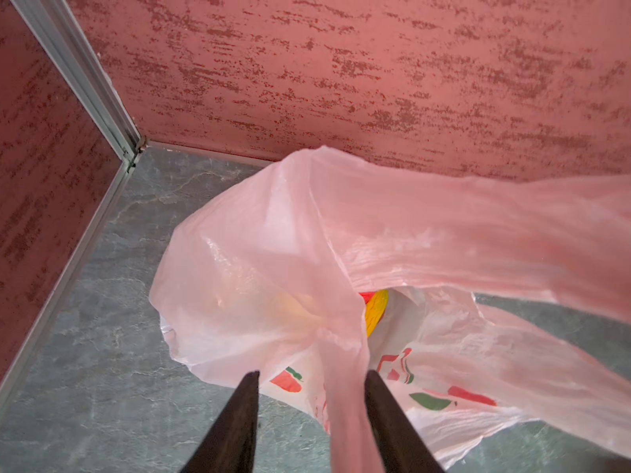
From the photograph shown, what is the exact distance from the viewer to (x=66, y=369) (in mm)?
296

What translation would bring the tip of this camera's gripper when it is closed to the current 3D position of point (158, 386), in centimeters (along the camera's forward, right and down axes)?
(20.6, -17.6, 10.9)

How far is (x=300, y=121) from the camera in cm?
40.3

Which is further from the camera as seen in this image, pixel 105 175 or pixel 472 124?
pixel 105 175

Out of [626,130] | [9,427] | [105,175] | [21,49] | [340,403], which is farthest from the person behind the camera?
[105,175]

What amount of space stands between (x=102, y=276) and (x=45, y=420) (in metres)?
0.148

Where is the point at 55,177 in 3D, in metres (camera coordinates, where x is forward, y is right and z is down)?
(0.353, -0.352, -0.074)

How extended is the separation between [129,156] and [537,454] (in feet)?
2.321

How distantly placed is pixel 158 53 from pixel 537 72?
1.511 ft

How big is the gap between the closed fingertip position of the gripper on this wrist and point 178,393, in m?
0.281

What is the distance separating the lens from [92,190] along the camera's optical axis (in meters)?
0.418

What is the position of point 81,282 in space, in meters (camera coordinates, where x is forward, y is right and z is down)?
(0.338, -0.301, 0.055)

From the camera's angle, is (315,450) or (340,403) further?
(315,450)

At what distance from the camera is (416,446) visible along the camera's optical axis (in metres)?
0.059

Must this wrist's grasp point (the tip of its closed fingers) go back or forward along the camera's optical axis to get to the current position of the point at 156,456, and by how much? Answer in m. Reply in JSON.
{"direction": "forward", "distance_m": 0.180}

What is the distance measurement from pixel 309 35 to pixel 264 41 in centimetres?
5.5

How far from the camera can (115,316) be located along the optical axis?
12.81 inches

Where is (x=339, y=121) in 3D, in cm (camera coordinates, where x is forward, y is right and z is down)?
(39.5, 3.5, -15.9)

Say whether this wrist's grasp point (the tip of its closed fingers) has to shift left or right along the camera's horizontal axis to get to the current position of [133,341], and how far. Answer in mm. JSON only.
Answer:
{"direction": "left", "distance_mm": 216}

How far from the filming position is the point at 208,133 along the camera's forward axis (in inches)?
17.55

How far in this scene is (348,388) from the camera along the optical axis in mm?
85

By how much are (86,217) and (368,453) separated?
1.711 feet

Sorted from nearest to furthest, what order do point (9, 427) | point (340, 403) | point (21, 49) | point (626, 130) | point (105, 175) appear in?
point (340, 403) < point (9, 427) < point (21, 49) < point (626, 130) < point (105, 175)

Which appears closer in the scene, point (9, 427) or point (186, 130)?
point (9, 427)

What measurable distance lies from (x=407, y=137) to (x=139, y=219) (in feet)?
1.360

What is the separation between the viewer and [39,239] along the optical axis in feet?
1.127

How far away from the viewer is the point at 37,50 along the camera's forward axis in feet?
1.010
